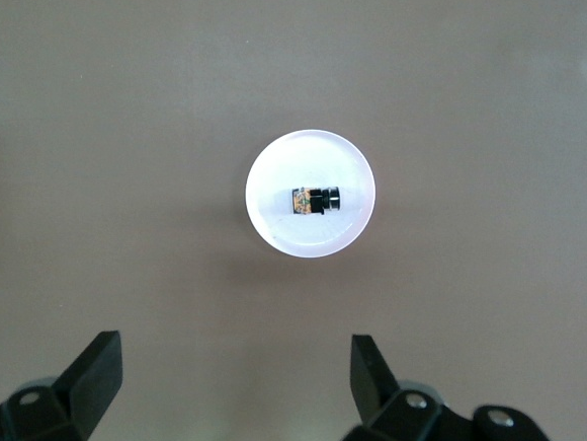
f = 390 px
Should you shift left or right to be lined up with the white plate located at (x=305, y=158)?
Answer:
Right.
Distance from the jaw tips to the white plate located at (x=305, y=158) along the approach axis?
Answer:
About 41.3 cm.
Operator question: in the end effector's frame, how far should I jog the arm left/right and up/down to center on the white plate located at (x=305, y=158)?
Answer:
7.2 cm right / 7.4 cm up.
